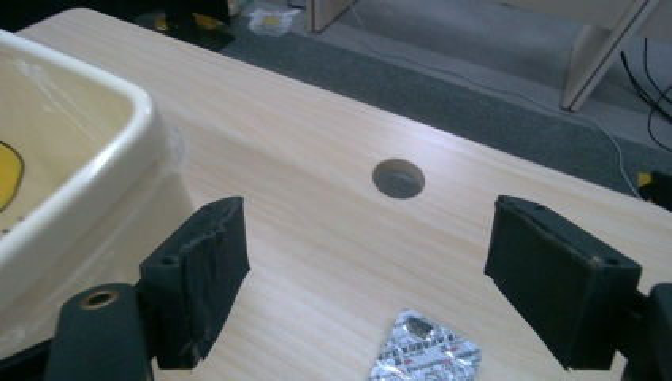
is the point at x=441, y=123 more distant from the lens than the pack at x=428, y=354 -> yes
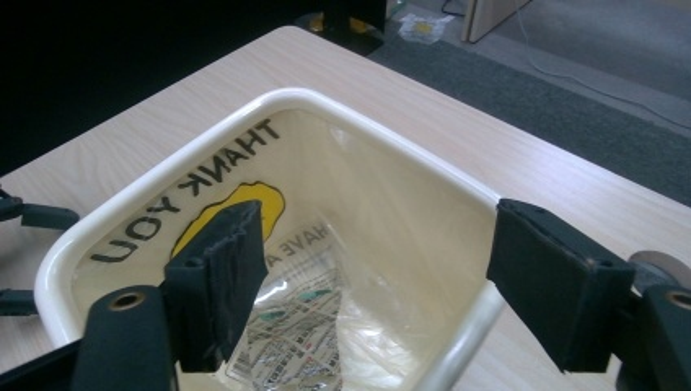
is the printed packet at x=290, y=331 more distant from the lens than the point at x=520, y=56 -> no
